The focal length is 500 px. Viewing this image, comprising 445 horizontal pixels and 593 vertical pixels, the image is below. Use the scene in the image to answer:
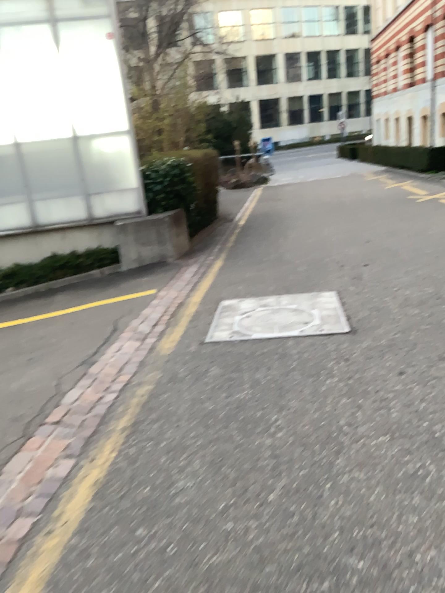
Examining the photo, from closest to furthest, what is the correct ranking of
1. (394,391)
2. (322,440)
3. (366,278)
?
1. (322,440)
2. (394,391)
3. (366,278)

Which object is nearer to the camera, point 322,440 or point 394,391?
point 322,440

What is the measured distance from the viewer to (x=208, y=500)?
209 cm

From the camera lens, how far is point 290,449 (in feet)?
7.75

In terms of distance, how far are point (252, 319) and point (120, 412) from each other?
5.11 ft

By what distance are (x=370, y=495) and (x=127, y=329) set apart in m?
2.77

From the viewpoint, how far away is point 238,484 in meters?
2.17

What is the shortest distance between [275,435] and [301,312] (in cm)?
180

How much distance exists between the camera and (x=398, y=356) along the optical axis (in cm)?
317

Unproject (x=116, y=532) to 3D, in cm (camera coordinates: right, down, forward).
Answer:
(-42, 96, 197)

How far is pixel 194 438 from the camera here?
2578mm

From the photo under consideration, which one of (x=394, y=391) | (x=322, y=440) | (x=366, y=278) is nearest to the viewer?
(x=322, y=440)

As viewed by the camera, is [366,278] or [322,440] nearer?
[322,440]

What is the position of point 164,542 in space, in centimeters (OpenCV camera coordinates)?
(-22, 96, 189)

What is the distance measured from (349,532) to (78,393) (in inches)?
76.5

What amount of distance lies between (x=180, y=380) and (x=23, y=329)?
2299 mm

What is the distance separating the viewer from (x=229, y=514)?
6.53 ft

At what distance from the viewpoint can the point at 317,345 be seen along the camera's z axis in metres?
3.53

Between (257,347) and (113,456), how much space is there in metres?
1.44

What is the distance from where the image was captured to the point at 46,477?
7.79 feet

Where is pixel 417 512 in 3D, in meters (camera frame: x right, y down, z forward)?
(0.74, 0.84, 1.87)

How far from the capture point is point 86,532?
1.99m
